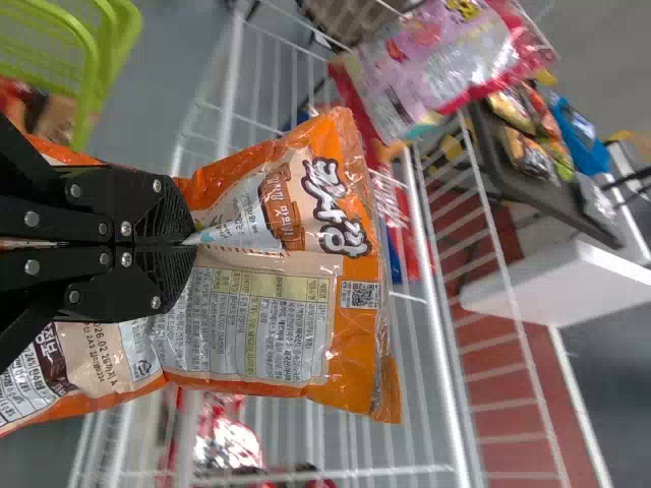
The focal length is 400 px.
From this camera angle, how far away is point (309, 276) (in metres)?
0.177

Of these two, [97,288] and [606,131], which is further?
[606,131]

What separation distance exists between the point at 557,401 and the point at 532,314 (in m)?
0.522

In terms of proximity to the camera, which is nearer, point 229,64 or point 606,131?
point 229,64

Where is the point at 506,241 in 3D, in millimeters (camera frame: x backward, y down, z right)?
(-2485, -1, 1094)

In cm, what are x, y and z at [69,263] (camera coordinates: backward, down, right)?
(-10.8, 0.6, -7.1)

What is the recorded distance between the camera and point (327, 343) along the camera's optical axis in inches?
6.91

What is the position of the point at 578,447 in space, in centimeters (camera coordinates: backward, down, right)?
(-210.2, 109.6, 131.4)

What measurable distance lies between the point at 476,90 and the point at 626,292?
1.942 meters

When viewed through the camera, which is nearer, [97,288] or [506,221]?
[97,288]

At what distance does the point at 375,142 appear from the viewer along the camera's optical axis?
490 millimetres

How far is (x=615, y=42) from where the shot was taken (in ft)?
5.528

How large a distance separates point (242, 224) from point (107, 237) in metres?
0.059

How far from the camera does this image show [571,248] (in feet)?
5.195

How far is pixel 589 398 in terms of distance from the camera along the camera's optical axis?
7.621 feet

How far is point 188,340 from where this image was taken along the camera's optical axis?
18.1 cm

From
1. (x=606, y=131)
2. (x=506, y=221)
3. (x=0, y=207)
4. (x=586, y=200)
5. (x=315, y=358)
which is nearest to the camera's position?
(x=0, y=207)

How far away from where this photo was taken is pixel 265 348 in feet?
0.586

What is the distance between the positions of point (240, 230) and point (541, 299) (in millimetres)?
2050

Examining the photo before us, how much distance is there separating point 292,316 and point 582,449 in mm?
2602

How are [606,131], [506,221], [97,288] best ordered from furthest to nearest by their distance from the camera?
1. [506,221]
2. [606,131]
3. [97,288]

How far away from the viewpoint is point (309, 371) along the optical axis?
174 millimetres

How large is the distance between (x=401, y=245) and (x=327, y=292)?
1.042 feet
